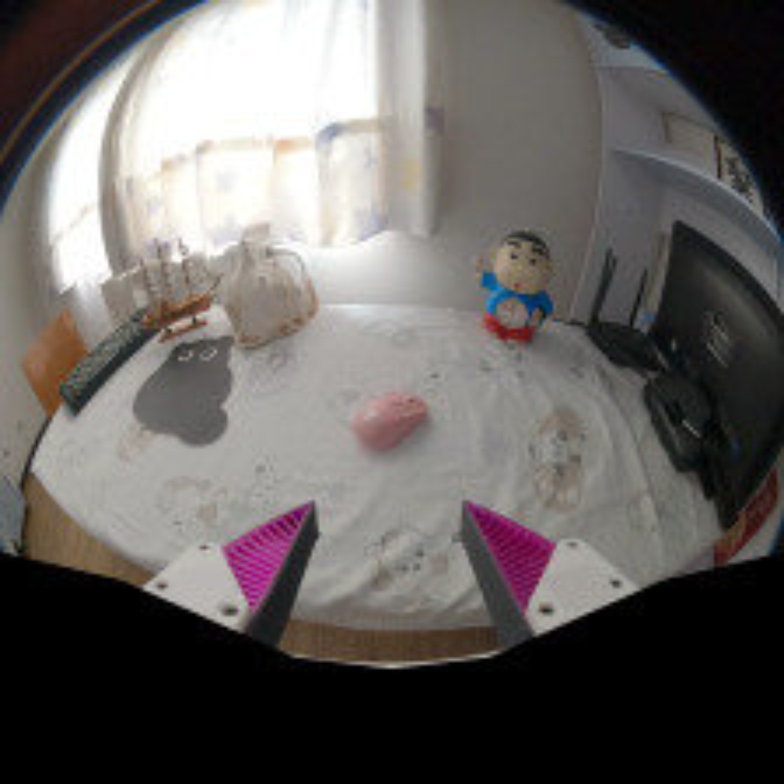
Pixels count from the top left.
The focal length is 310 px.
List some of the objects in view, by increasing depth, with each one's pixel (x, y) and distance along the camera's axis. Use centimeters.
pink computer mouse: [386, 418]; 39.1 cm
white tablecloth: [547, 435]; 41.4 cm
gray mouse pad: [183, 397]; 43.5 cm
cartoon boy figurine: [523, 267]; 47.0 cm
white fabric bag: [264, 302]; 51.2 cm
wooden model ship: [166, 306]; 51.9 cm

